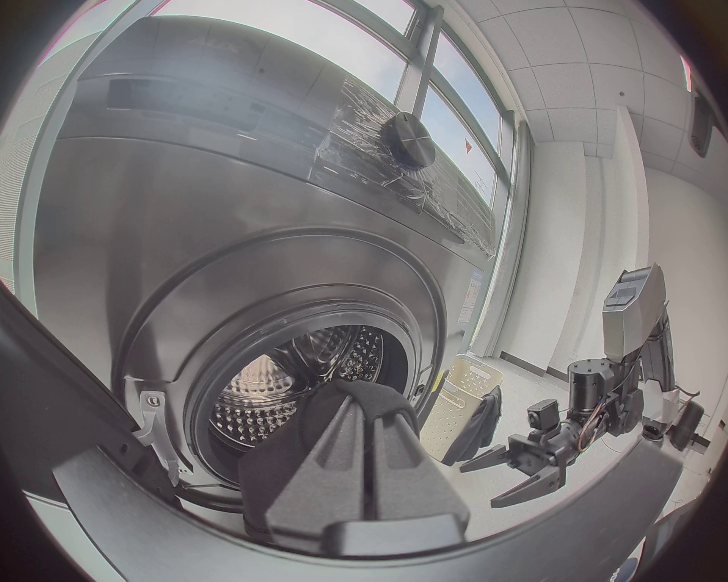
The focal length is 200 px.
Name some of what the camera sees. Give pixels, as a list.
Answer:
- black garment (364,398)

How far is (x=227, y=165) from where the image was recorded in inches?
3.65

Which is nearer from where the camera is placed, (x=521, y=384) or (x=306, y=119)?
(x=306, y=119)

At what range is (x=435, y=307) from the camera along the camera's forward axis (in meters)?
0.280

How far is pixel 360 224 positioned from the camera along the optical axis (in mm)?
164

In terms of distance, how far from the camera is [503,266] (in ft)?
5.977

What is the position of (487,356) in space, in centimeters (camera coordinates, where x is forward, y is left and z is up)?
(199.2, -144.3, -75.6)

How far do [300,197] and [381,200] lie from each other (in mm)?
72

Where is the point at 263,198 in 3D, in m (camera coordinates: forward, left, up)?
(0.113, 0.065, 0.061)

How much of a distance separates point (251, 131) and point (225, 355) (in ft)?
0.521

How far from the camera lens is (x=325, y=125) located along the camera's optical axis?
111 millimetres

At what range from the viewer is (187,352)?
0.114 metres

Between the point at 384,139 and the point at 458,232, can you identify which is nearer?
the point at 384,139

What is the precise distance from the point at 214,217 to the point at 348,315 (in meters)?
0.136

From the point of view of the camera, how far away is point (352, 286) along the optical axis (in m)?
0.190

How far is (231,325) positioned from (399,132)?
0.689 ft

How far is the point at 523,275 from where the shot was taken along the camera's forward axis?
1845 mm

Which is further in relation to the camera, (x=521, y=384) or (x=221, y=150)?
(x=521, y=384)
